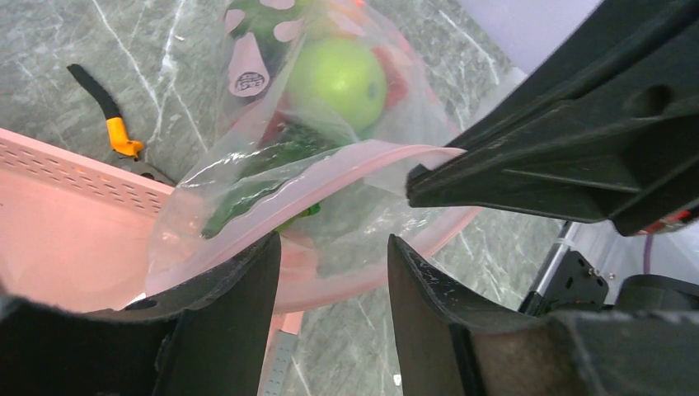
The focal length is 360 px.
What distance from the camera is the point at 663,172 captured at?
11.5 centimetres

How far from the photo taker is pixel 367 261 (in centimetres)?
18.3

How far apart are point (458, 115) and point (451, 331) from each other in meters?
0.420

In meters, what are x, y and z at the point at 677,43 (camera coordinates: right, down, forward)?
(0.083, -0.040, 0.089)

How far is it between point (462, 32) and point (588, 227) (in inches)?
12.21

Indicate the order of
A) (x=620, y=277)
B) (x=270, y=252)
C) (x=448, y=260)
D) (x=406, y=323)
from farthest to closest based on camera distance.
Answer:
(x=620, y=277)
(x=448, y=260)
(x=270, y=252)
(x=406, y=323)

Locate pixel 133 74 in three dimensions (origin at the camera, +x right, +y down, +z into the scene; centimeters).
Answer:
(-19.4, -11.4, 31.9)

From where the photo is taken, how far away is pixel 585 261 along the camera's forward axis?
0.437 meters

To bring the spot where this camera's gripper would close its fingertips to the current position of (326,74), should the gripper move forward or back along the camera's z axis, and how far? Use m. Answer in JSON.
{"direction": "forward", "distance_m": 0.118}

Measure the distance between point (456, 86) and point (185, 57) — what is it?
1.031 ft

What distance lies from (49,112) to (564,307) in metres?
0.541

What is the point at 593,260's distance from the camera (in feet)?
1.482

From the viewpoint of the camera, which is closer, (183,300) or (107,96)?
(183,300)

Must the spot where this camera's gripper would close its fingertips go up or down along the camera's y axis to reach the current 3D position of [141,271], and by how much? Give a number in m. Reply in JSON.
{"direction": "down", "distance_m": 0.039}

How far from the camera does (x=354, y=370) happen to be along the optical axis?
0.318 m

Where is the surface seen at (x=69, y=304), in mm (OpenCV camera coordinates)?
(-205, 76, 258)

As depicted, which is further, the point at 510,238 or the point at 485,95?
the point at 485,95

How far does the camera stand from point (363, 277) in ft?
0.599

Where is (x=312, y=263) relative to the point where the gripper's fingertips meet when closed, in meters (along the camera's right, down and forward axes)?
(-0.012, 0.015, 0.032)

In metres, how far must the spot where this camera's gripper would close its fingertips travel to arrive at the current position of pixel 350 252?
0.036

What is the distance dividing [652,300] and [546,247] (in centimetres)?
14.5

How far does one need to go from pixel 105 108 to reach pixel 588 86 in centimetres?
33.5

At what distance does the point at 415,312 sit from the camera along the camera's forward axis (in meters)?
0.088

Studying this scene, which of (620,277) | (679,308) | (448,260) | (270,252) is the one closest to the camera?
(270,252)

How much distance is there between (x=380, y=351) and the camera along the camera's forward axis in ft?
1.084

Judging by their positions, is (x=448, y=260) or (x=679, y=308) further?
(x=448, y=260)

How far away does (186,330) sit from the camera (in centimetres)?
6.4
